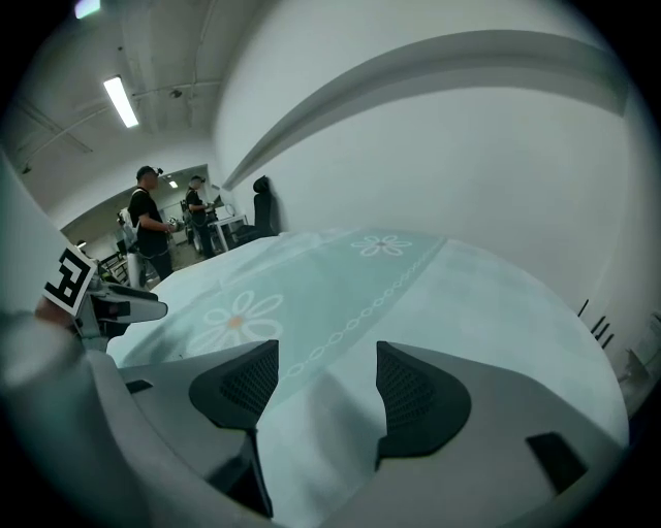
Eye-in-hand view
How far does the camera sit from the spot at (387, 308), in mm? It's about 191 mm away.
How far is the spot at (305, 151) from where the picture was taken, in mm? 1043 mm from the camera.
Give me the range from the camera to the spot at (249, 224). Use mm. 2733 mm or so.
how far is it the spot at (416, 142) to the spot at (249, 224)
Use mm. Roughly 2913 mm.
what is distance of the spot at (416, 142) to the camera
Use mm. Roughly 547 mm from the viewpoint.
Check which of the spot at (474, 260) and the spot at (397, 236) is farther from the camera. The spot at (397, 236) is deeper.
